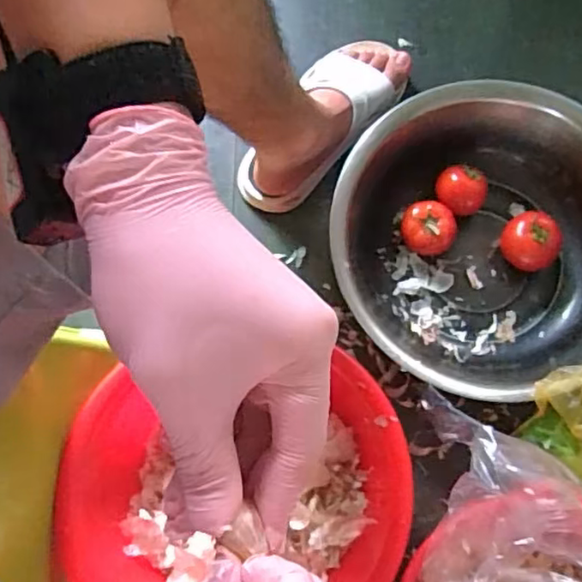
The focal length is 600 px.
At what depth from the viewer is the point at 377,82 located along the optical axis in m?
0.781

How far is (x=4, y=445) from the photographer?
69.5 cm

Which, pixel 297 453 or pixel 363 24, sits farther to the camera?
pixel 363 24

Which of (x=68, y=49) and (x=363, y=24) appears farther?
(x=363, y=24)

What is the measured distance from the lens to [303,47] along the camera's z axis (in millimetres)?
872

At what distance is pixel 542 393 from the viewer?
61.4 centimetres

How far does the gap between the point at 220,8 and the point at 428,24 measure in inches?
20.99

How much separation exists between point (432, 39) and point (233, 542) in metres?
0.808

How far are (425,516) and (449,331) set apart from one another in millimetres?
227

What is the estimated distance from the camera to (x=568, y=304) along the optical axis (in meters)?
0.725

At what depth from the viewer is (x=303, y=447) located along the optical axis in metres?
0.220

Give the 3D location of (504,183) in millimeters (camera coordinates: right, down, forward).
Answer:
(283, -141, 781)

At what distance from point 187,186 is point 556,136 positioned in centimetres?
64.8

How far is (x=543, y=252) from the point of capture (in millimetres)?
711

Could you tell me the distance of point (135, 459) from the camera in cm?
69.5

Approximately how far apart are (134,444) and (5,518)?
14.9cm

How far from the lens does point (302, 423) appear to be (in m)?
0.218

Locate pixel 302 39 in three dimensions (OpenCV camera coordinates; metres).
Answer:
(0.018, -0.354, 0.871)

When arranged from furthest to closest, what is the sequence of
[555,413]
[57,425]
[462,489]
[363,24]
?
[363,24]
[57,425]
[555,413]
[462,489]

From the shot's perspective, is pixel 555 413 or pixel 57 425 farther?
pixel 57 425

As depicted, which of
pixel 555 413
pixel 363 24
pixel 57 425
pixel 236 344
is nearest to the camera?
pixel 236 344

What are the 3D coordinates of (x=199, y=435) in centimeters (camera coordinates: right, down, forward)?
(-3.1, 5.0, 21.3)

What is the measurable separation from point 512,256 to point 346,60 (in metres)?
0.340
